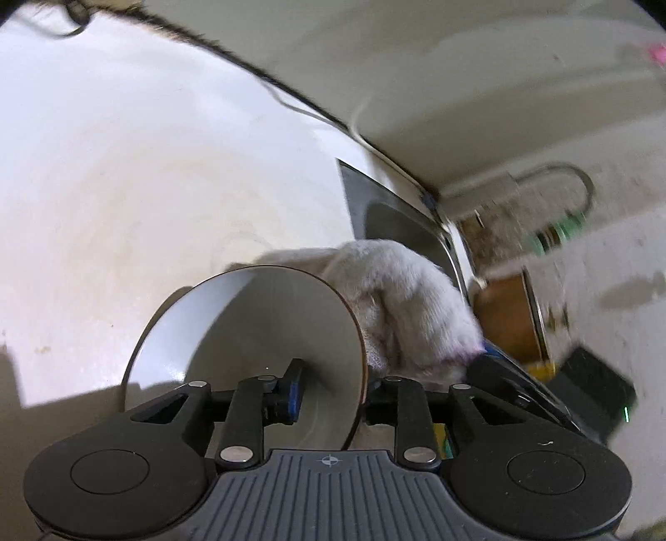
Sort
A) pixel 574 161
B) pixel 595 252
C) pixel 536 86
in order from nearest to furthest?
pixel 536 86
pixel 574 161
pixel 595 252

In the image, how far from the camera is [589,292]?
68.8cm

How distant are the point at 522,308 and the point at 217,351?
0.626m

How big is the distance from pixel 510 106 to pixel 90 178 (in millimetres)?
548

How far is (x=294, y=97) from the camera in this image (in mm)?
344

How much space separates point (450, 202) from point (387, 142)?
220mm

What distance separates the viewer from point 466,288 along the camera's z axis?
0.675m

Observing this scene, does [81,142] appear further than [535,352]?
No

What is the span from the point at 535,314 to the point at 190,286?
25.70 inches

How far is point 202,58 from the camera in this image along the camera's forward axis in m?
0.234

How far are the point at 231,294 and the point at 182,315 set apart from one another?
30 millimetres

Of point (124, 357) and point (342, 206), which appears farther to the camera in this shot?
point (342, 206)

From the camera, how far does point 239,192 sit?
0.237 metres

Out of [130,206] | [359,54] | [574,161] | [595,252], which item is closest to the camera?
[130,206]

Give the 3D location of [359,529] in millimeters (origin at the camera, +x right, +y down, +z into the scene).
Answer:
(5, 39, 39)

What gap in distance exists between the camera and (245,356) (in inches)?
6.15

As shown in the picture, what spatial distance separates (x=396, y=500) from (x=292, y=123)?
1.194ft

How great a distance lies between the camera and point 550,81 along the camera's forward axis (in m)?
0.306

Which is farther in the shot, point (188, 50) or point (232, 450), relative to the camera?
point (188, 50)

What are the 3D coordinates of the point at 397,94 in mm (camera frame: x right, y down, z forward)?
(92, -266, 363)

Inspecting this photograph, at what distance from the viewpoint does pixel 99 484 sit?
3.9cm

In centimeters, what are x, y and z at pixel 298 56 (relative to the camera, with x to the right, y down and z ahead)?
(-3.7, -26.5, 28.4)

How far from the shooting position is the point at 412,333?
0.162 meters
